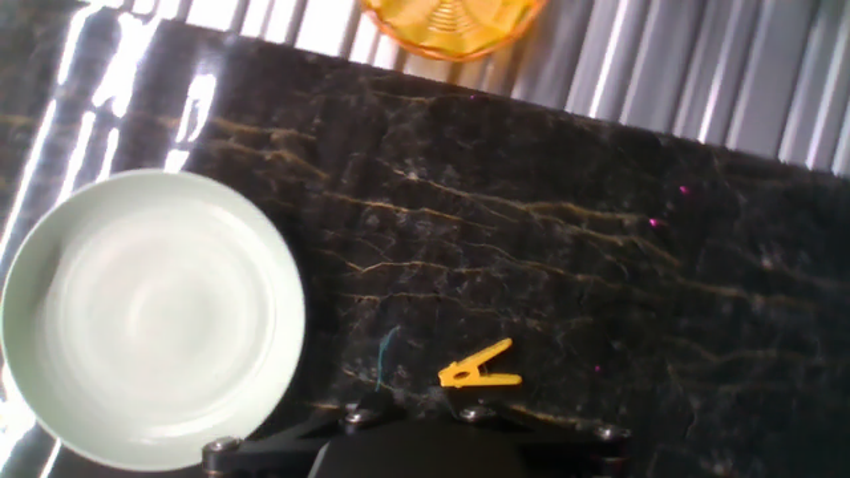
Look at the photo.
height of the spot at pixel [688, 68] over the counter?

0.0cm

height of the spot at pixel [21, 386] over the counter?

1.8cm

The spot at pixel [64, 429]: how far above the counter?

2.1cm

